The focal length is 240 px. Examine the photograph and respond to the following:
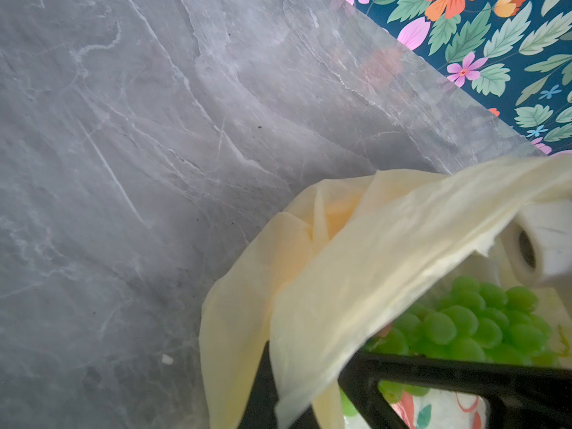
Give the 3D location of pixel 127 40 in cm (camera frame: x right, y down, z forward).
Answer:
(-10.8, -11.0, 16.2)

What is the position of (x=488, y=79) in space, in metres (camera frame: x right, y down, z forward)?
(0.360, -0.225, 0.429)

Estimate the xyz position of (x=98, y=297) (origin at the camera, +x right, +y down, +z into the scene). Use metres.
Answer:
(-0.090, 0.037, 0.115)

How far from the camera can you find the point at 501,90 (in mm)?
446

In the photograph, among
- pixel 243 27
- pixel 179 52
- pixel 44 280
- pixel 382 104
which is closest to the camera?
pixel 44 280

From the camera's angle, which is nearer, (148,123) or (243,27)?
(148,123)

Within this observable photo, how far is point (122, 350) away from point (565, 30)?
628 mm

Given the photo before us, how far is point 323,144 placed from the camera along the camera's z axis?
0.214 meters

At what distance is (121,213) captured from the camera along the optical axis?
129 millimetres

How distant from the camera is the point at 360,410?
0.095m

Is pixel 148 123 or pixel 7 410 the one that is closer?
pixel 7 410

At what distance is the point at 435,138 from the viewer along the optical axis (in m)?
0.316

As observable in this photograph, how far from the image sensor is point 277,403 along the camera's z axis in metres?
0.061

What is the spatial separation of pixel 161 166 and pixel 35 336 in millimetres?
94

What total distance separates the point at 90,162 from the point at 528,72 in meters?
0.622

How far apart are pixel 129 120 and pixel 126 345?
11.8 centimetres

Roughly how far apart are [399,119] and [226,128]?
8.61 inches

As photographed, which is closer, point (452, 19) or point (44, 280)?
point (44, 280)

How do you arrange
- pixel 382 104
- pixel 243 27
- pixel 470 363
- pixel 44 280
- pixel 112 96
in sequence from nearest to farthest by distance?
pixel 470 363 < pixel 44 280 < pixel 112 96 < pixel 243 27 < pixel 382 104

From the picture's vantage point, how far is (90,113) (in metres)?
0.138

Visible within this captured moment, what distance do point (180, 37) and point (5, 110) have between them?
11.6cm

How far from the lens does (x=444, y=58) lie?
0.406 m

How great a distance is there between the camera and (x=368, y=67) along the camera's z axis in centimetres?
29.4
